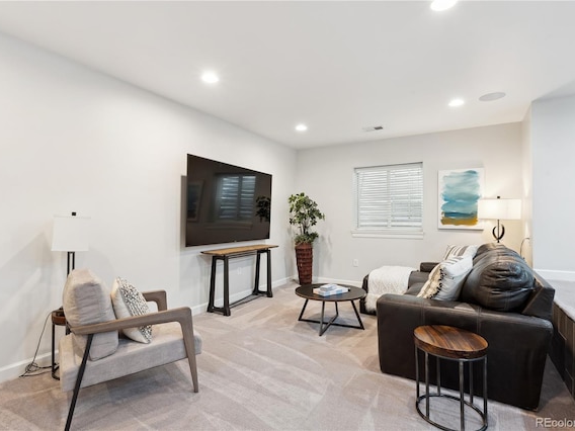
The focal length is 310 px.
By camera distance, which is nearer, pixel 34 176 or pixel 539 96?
pixel 34 176

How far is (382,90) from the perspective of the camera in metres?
3.37

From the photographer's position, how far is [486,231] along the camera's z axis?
4.62 meters

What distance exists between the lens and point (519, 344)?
2.03 meters

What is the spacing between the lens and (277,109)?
3955 millimetres

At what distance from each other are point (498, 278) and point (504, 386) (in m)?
0.69

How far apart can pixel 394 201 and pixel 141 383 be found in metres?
4.48

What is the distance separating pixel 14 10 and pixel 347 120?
3546mm

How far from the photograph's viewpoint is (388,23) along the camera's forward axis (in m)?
2.22

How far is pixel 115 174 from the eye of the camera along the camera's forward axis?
9.95ft

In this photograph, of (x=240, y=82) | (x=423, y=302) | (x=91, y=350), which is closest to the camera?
(x=91, y=350)

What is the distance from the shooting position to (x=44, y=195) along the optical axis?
8.23 feet

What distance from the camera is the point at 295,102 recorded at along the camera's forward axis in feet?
12.2

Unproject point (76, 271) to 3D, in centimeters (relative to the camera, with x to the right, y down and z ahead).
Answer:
(-145, 38, 211)

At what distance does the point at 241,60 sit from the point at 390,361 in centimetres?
276

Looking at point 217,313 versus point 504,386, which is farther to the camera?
point 217,313

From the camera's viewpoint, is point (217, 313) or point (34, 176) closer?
point (34, 176)

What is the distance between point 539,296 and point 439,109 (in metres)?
2.66

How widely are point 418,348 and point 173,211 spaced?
2.82 meters

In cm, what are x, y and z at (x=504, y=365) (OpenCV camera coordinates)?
(139, 97, 207)

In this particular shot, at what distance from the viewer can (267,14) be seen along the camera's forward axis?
2.11m

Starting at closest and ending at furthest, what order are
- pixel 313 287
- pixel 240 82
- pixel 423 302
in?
1. pixel 423 302
2. pixel 240 82
3. pixel 313 287

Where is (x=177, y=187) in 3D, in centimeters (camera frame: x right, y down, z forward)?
(-130, -33, 367)
